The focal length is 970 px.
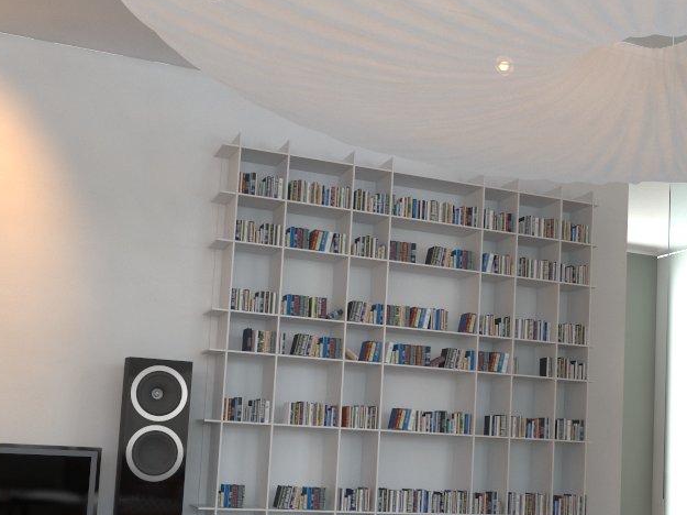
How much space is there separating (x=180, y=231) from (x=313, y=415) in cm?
109

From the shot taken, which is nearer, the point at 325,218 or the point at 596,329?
the point at 325,218

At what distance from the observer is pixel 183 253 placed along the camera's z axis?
4.76m

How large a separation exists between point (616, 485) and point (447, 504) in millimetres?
1169

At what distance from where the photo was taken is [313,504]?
4556 millimetres

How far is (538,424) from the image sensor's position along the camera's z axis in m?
5.00

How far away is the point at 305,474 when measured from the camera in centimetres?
477

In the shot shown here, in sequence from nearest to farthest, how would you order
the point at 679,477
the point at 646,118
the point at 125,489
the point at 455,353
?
the point at 646,118, the point at 679,477, the point at 125,489, the point at 455,353

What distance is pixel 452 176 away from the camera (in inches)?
209

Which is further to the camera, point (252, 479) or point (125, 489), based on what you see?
point (252, 479)

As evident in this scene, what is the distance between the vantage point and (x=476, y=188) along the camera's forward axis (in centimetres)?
515

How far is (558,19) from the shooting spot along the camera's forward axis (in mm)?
1040

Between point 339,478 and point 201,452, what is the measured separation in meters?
0.71

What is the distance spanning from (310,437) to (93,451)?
1073 millimetres

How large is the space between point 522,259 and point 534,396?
2.50 ft

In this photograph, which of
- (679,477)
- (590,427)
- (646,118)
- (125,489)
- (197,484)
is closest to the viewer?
(646,118)

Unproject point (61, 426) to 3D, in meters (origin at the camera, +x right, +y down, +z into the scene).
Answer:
(-1.28, 0.77, 4.44)

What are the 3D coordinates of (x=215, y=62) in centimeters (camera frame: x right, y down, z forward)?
(-17, -26, 136)

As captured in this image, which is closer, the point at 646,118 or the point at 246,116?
the point at 646,118

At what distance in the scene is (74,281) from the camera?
457 centimetres

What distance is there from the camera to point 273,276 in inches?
189

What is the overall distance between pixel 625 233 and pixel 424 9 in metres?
4.84

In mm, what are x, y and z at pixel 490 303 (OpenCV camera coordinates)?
(802, 248, 5261)
